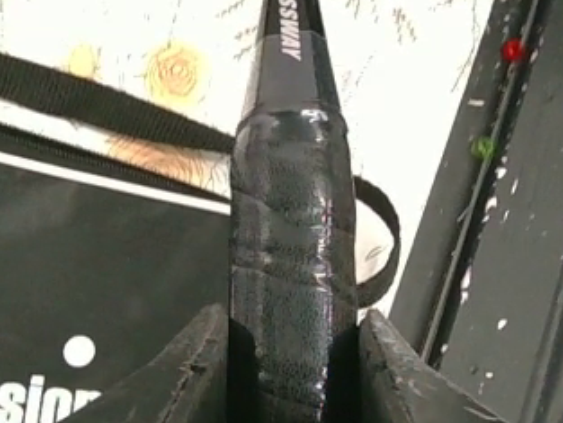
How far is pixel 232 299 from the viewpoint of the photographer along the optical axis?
12.8cm

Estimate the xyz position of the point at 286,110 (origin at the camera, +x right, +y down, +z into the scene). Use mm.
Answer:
(1, -18, 127)

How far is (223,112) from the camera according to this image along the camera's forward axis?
0.286 meters

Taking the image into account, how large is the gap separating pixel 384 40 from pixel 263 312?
209mm

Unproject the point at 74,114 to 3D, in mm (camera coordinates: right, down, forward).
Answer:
(-80, -38, 276)

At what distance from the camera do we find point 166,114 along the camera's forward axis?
281 millimetres

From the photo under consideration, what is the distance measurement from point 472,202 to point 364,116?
5.9 centimetres

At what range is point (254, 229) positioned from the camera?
126mm

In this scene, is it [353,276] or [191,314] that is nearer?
[353,276]

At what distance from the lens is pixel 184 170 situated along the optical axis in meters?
0.280

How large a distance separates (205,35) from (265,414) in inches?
8.17

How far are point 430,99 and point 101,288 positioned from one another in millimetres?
157

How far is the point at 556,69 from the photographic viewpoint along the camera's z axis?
311 mm

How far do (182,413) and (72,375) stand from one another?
16.9cm

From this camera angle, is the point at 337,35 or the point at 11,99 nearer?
the point at 11,99

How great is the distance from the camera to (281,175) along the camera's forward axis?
126mm

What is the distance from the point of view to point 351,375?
0.343 ft

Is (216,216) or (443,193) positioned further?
(443,193)

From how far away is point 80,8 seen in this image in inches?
11.26

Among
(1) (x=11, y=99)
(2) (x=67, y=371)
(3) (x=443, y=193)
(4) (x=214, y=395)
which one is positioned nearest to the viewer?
(4) (x=214, y=395)

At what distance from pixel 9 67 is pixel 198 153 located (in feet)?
0.262

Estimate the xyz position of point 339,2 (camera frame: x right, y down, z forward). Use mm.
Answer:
(25, -89, 303)

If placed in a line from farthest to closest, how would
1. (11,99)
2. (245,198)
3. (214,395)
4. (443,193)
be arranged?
(443,193), (11,99), (245,198), (214,395)
